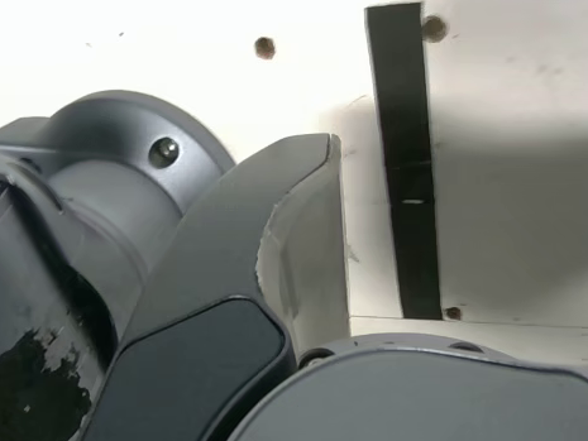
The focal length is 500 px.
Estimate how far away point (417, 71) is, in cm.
18.2
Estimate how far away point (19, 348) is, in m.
0.144
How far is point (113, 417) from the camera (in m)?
0.061
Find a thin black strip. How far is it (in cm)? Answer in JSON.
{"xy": [393, 25], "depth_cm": 17.5}
